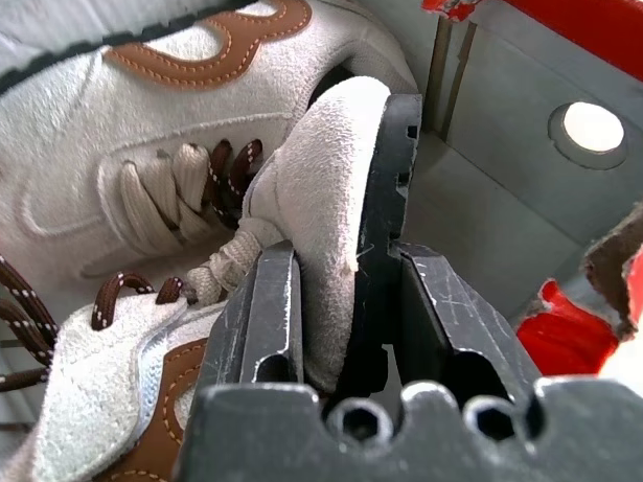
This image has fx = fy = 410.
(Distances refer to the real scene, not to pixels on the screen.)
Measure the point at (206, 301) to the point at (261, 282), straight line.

Approx. 1.4 inches.

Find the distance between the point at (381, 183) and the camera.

Approx. 3.4 inches.

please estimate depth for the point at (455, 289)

Approx. 3.0 inches.

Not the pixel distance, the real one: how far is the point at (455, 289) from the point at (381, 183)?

Approx. 1.0 inches.

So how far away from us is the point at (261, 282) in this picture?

Approx. 3.1 inches.

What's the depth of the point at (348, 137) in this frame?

Approx. 3.4 inches.

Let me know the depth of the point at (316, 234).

Approx. 3.4 inches.

